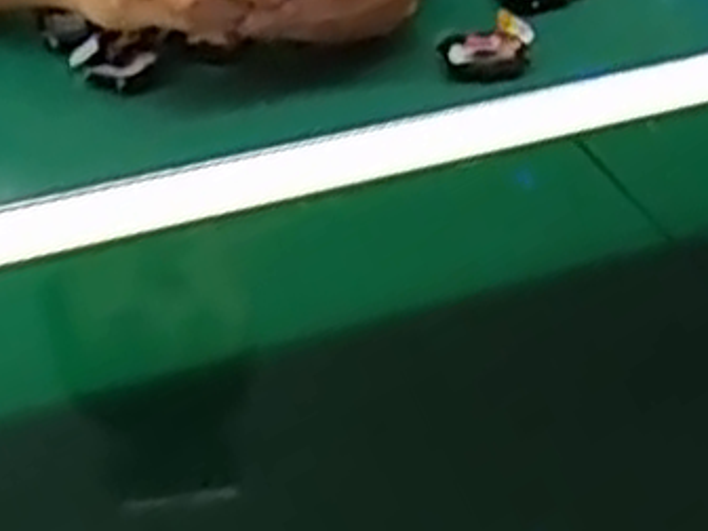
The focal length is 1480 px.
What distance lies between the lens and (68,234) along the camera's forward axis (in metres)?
0.755

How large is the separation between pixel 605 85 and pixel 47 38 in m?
0.314

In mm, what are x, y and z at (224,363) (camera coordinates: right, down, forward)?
(-104, 79, 1206)

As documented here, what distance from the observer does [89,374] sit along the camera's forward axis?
1.196m

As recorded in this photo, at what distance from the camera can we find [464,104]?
2.553ft

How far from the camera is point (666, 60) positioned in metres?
0.807

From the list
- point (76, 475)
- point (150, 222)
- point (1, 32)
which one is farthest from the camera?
point (76, 475)

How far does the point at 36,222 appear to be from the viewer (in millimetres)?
760

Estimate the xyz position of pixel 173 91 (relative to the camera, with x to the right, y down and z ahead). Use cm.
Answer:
(-9.8, -9.5, 80.6)

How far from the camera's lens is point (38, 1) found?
825 mm

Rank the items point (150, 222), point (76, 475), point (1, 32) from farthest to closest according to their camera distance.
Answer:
1. point (76, 475)
2. point (1, 32)
3. point (150, 222)

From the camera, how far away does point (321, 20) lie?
2.542 ft

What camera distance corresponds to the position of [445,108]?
779 mm

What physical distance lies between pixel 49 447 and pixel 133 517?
10.4 centimetres

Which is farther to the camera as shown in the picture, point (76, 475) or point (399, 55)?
point (76, 475)

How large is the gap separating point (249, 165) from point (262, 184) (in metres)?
0.020

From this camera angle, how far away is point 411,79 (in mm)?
798

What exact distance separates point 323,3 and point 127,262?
44.5 centimetres

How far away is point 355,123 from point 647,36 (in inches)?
7.12

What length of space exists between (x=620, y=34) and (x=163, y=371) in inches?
20.95

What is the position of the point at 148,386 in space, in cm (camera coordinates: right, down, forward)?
(-16.6, 9.8, 121.2)

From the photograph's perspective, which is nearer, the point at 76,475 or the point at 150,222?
the point at 150,222
